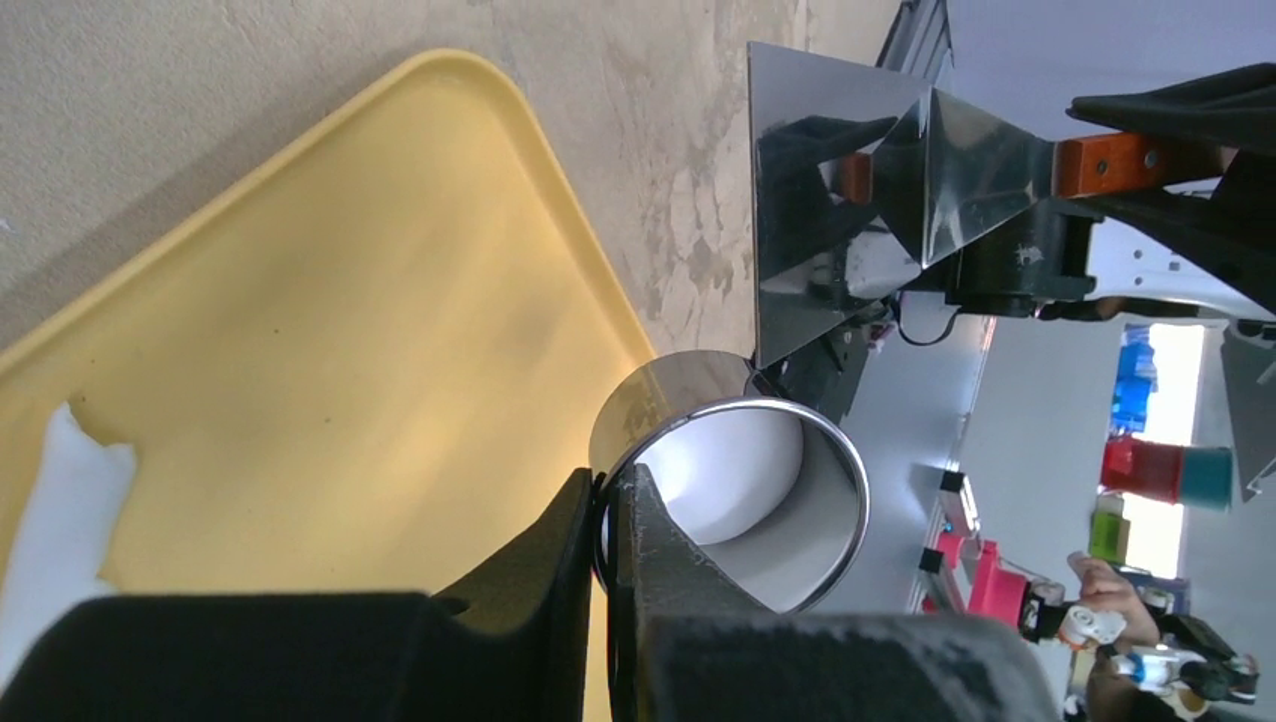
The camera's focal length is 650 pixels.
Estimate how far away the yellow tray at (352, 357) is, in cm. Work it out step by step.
True size ≈ 17.6 cm
Edge pixels: (109, 553), (580, 210)
Apparent size = √((580 - 109)² + (553 - 210)²) = 583 px
Depth = focal length · true size / apparent size = 650 · 17.6 / 583 = 19.6 cm
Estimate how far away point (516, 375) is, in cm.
24.8
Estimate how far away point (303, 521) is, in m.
0.189
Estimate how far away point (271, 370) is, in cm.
17.7
